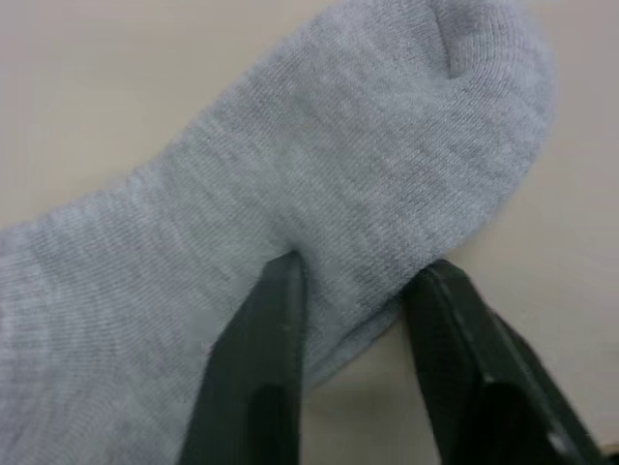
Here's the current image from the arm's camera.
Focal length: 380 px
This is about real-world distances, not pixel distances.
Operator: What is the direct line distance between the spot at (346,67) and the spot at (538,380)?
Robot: Best guess: 7.7 centimetres.
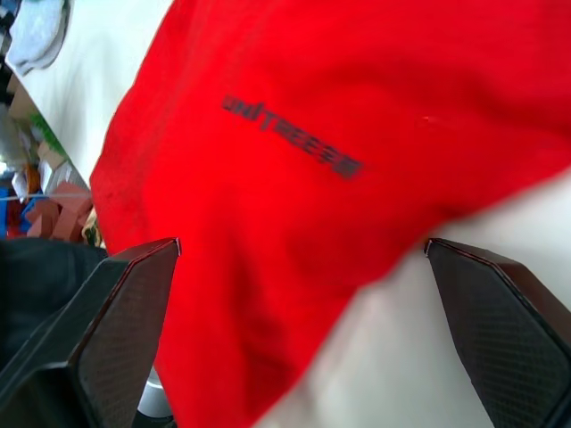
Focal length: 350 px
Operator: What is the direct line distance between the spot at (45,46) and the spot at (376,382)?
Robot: Best guess: 57.5 centimetres.
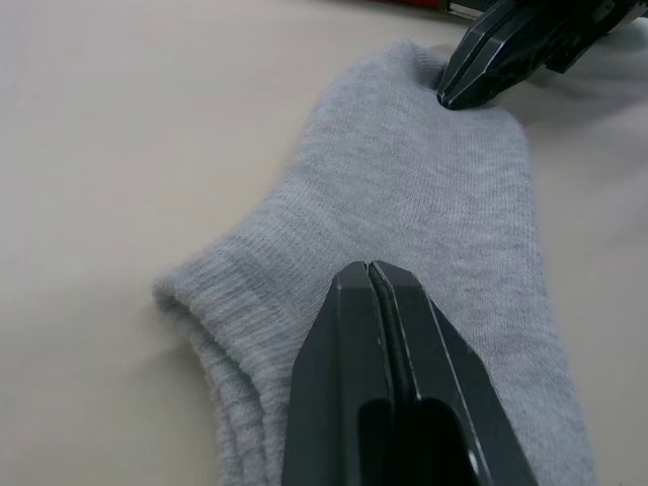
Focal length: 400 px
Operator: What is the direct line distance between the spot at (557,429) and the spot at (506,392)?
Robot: Best guess: 1.1 centimetres.
